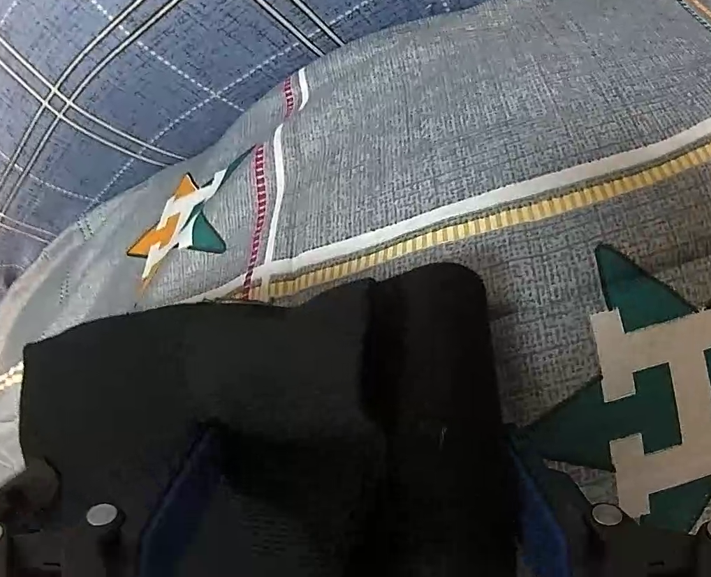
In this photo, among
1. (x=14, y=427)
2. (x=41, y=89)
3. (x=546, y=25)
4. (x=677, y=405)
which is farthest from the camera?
(x=14, y=427)

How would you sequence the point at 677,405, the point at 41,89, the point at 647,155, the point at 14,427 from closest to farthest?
the point at 677,405
the point at 647,155
the point at 41,89
the point at 14,427

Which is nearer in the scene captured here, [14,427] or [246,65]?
[246,65]

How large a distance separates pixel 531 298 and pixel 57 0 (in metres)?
0.292

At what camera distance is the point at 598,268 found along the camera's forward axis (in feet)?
0.376

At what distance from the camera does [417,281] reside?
123 mm

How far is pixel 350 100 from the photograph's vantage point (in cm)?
19.6

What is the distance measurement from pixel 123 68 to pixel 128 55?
0.010m

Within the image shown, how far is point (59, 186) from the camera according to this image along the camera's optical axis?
28.3cm

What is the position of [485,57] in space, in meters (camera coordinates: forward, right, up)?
(0.168, 0.058, 0.105)

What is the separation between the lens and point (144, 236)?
0.257 metres

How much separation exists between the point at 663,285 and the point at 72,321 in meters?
0.341

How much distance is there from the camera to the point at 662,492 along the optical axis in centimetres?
8.7

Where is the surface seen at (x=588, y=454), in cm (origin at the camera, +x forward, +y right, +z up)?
(10.1, 6.5, -4.6)

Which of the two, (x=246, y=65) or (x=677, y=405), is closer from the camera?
(x=677, y=405)

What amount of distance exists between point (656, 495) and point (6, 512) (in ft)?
0.731

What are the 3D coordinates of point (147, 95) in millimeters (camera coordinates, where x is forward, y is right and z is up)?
(235, -133, 127)

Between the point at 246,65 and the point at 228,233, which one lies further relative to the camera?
the point at 246,65

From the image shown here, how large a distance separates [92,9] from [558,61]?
248mm

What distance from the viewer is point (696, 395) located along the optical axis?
0.090 metres

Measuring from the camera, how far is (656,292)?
10.4cm

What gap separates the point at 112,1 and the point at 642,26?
272 millimetres

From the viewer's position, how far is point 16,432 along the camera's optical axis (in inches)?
11.13
